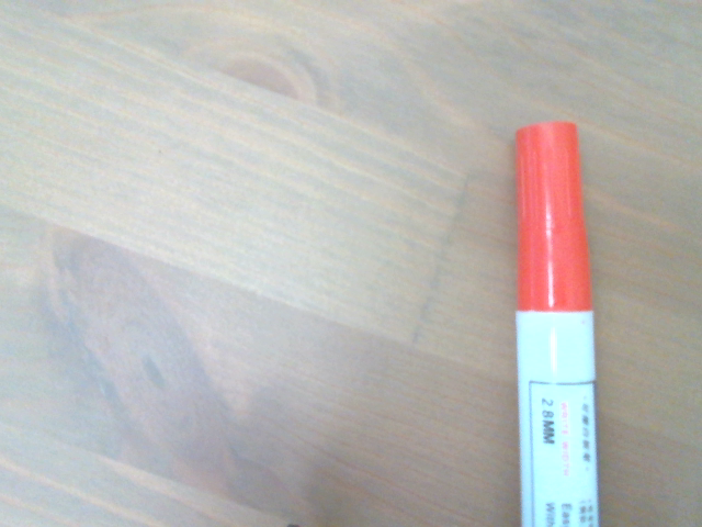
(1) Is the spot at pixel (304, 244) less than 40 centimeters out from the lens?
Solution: Yes
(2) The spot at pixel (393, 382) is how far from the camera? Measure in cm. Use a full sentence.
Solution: The spot at pixel (393, 382) is at a depth of 15.5 centimeters.
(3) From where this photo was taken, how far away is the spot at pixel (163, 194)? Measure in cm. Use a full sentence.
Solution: The z-distance from the camera to the spot at pixel (163, 194) is 15.7 centimeters.
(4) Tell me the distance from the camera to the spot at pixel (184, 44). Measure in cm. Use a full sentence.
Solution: The spot at pixel (184, 44) appears at a camera distance of 15.8 centimeters.
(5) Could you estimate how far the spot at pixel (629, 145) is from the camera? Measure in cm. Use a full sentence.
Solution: The scene depth at the spot at pixel (629, 145) is 15.7 centimeters.
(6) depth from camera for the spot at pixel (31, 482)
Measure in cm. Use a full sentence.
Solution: In this image, the depth of the spot at pixel (31, 482) is roughly 15.4 centimeters.
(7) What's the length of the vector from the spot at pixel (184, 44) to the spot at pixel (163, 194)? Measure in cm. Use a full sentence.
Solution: The 3D distance between the spot at pixel (184, 44) and the spot at pixel (163, 194) comes to 3.6 centimeters.
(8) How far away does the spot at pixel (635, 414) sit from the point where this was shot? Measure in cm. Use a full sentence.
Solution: The distance from the camera to the spot at pixel (635, 414) is 15.5 centimeters.
